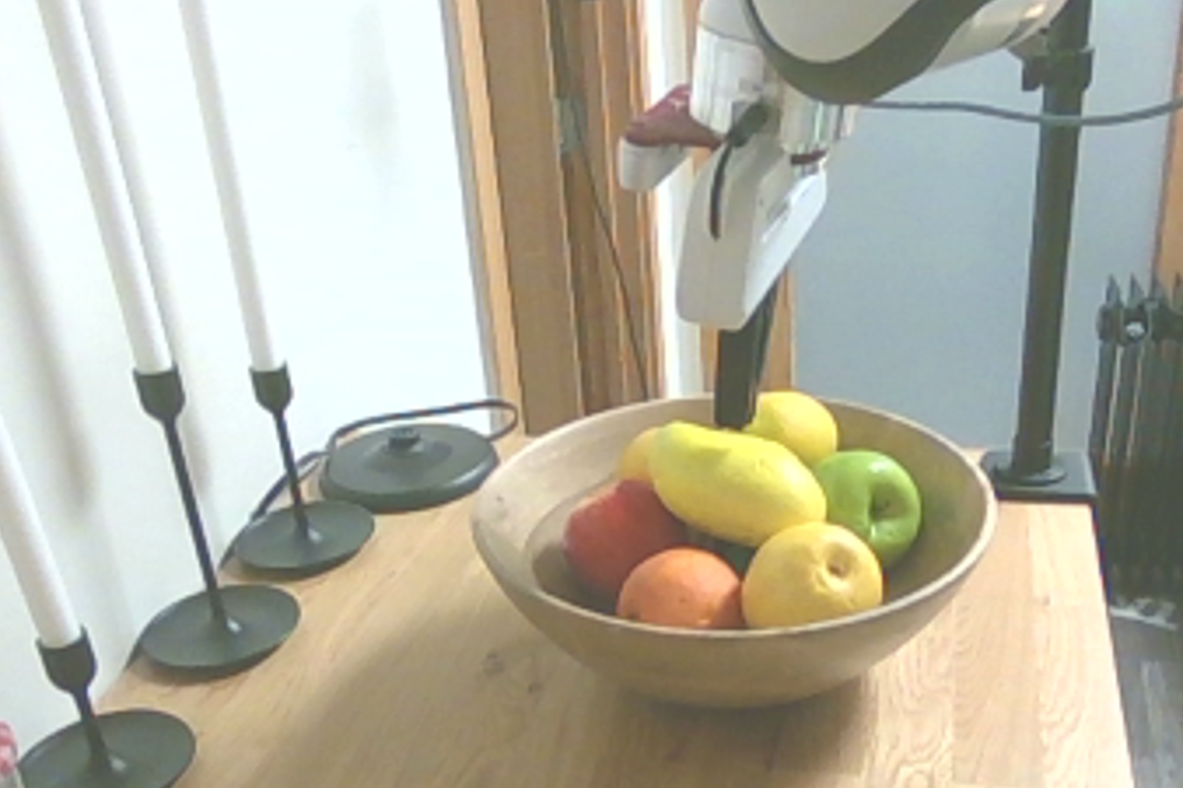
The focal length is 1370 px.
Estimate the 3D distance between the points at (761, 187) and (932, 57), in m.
0.122
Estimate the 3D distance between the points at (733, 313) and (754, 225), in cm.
4.3
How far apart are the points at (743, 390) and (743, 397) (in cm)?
0.5
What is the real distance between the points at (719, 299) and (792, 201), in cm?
9.5
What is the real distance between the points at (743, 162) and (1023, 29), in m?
0.136
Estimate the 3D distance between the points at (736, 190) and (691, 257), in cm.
3.8
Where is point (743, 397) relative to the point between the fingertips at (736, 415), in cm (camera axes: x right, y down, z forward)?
0.3, -0.8, -1.9
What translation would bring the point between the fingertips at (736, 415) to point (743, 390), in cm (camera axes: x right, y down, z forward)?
0.2, -1.2, -2.2
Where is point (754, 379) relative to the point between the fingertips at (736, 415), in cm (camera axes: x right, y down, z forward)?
0.8, -1.7, -3.0
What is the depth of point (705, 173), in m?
0.649
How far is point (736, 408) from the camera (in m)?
0.797
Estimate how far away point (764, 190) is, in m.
0.649
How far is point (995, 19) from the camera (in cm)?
56.6
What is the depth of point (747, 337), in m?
0.762
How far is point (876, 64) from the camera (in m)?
0.537
